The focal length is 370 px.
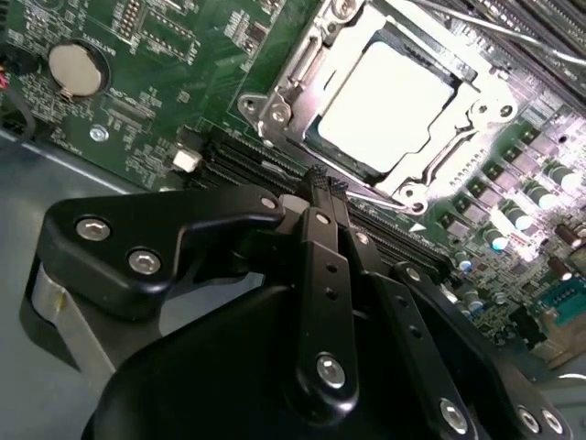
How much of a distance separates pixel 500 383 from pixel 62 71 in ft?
0.590

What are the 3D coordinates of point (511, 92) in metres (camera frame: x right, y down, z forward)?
(0.091, -0.052, 0.149)

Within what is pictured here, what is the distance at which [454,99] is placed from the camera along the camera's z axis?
14.4 cm

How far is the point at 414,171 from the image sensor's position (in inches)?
6.44

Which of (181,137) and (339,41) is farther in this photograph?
(181,137)

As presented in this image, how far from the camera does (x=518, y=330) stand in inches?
8.29

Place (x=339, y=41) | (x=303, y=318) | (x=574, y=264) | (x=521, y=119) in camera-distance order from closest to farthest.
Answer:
(x=303, y=318), (x=339, y=41), (x=521, y=119), (x=574, y=264)

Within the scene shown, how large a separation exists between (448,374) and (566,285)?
0.575 feet

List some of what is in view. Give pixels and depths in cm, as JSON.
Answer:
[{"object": "thin metal lever rod", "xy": [374, 199], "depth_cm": 17.6}, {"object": "cpu cover", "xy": [298, 87], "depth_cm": 14.5}]

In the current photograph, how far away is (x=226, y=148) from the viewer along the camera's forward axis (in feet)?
0.528

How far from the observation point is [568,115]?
0.504 feet

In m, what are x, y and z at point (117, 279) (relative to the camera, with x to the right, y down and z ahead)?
(-0.032, 0.011, 0.067)

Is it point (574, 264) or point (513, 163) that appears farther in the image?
point (574, 264)

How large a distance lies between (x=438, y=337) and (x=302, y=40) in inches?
4.45

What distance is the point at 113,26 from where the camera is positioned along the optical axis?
0.140 metres

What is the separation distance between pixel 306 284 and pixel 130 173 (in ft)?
0.417

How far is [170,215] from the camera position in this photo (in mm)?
89

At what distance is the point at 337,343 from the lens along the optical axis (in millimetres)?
69
